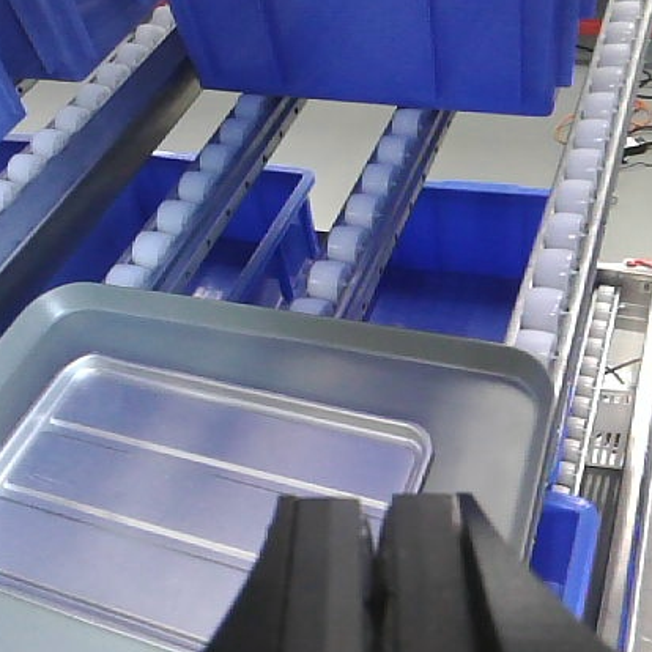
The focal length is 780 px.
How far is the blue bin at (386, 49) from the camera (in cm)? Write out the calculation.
Real size ≈ 31.6 cm
Opposite edges: (189, 49), (574, 49)
Size in pixels = 574 − 189 = 385 px
Distance = focal length × real size / size in pixels = 780 × 31.6 / 385 = 64.0 cm
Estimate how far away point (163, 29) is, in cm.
72.8
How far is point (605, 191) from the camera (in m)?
0.530
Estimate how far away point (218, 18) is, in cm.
62.4
